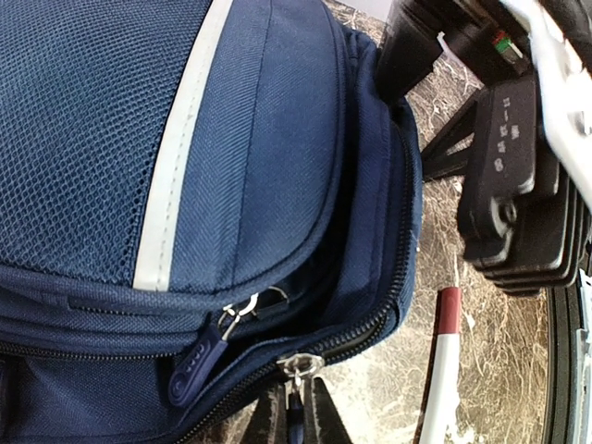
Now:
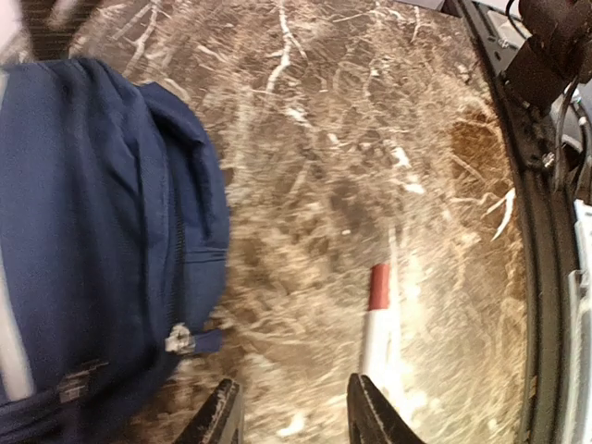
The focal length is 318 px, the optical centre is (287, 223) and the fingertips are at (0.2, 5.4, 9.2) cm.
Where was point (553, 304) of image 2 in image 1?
[566, 356]
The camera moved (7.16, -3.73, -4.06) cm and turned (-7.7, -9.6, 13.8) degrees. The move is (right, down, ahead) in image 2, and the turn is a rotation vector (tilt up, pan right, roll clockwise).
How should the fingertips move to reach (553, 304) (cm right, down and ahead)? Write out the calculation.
Same point in image 1: (566, 356)
Lens distortion: too large to triangulate
Depth by eye ~ 19.0 cm
Right of the camera ~ 21.7 cm
Down from the camera ~ 6.7 cm
From the fingertips = (right, down, depth) - fingertips = (21.7, 6.7, 19.0) - (0.2, 5.4, 9.2) = (21.5, 1.3, 9.8) cm
Would closing now pinch that exact spot? no
